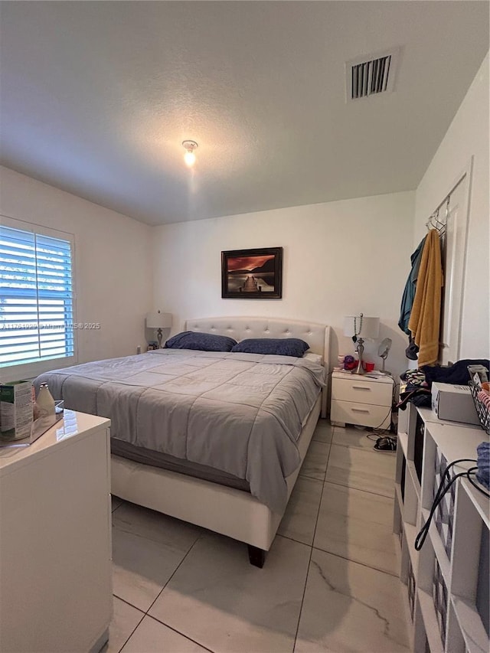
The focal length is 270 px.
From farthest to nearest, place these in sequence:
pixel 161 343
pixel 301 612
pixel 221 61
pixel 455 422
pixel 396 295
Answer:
1. pixel 161 343
2. pixel 396 295
3. pixel 221 61
4. pixel 301 612
5. pixel 455 422

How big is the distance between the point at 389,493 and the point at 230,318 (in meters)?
2.52

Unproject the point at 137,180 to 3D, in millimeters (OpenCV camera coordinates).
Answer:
(-1069, -1454, 2701)

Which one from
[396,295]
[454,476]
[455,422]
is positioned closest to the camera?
[454,476]

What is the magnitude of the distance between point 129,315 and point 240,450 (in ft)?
10.3

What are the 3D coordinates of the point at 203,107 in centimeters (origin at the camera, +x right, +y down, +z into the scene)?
(-26, -137, 170)

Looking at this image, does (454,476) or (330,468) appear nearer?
(454,476)

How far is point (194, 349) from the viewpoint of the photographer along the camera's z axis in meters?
3.40

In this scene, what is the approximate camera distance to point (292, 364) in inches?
101

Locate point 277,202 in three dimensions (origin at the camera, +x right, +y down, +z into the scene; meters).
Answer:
(0.39, -1.50, 3.28)

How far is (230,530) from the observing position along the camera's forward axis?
4.47 ft

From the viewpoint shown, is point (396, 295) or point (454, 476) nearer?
point (454, 476)

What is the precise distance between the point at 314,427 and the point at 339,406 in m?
0.49

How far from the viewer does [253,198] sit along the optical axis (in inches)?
125

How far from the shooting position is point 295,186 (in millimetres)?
2830

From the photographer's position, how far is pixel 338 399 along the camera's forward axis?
9.39 ft

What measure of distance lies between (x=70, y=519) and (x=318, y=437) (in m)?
2.27

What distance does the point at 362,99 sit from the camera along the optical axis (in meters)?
1.63

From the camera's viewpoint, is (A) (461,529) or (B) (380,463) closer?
(A) (461,529)

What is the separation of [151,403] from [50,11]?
1.87 meters

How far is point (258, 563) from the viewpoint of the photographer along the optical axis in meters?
1.33

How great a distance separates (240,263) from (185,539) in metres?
3.00

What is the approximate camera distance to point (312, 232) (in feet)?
11.0
